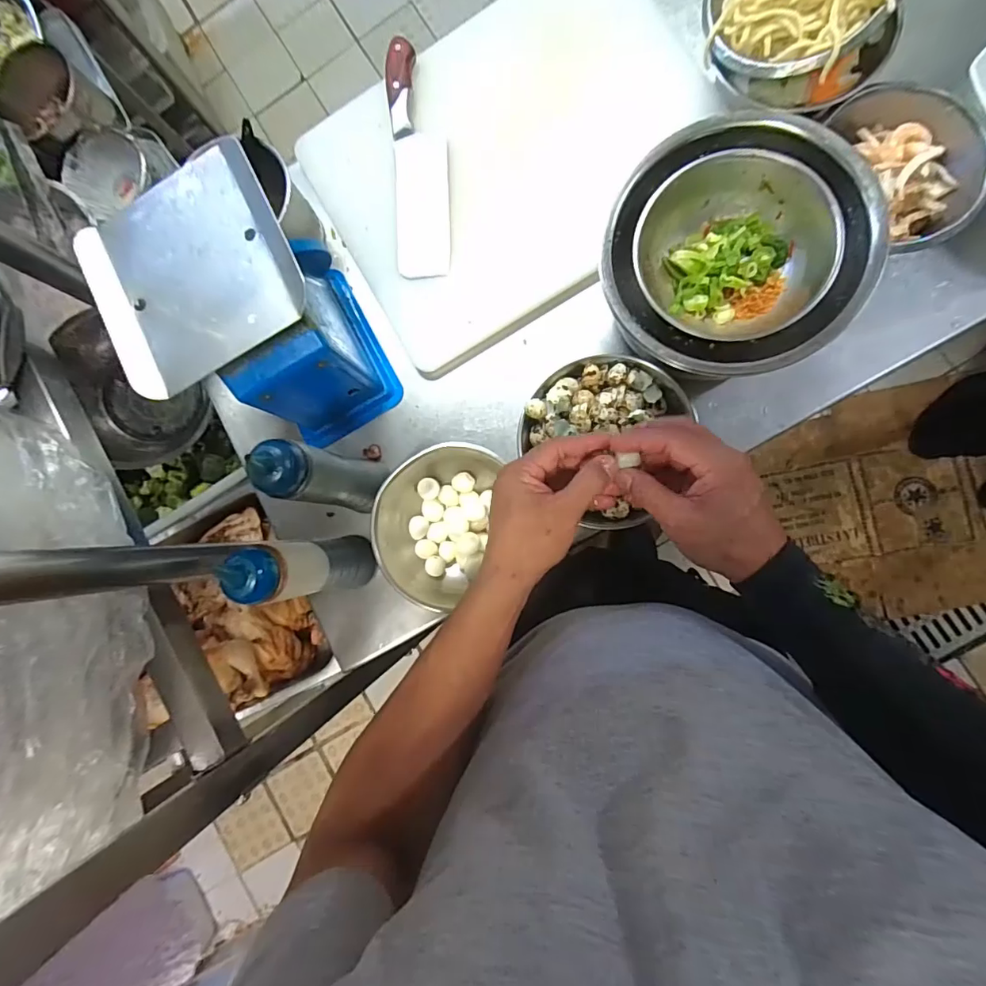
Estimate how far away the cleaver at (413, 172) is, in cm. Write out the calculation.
Edge pixels: (401, 35), (418, 279)
Real size: about 28.6 cm
Size in the image = sqrt((418 - 401)^2 + (279 - 35)^2) = 245 px
Focal length: about 490 px
Distance from the camera = focal length * real size / size in the image = 490 * 28.6 / 245 = 57.2 cm
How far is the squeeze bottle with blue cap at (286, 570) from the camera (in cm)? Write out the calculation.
Edge pixels: (215, 578), (376, 564)
Real size: about 16.1 cm
Size in the image = sqrt((376 - 215)^2 + (578 - 564)^2) = 162 px
Distance from the camera = focal length * real size / size in the image = 490 * 16.1 / 162 = 48.7 cm
